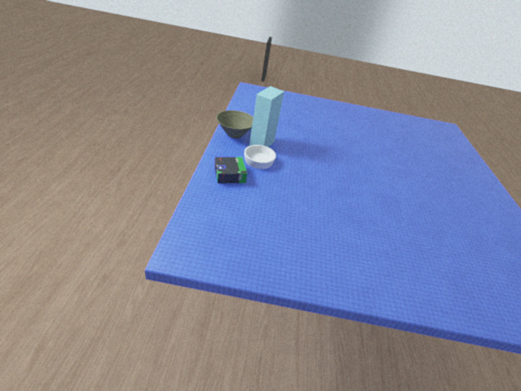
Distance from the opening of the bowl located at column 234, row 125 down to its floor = 5.1 centimetres
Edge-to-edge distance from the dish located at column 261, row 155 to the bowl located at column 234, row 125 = 5.4 centimetres
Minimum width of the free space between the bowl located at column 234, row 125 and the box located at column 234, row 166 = 10.9 centimetres
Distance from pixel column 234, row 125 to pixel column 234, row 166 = 24.5 centimetres
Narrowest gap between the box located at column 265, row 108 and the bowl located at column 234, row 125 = 1.0 centimetres
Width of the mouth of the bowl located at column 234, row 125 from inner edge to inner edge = 11.3 centimetres
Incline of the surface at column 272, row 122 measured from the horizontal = 90°
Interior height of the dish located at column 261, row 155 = 2.2 centimetres
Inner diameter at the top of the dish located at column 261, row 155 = 7.9 centimetres
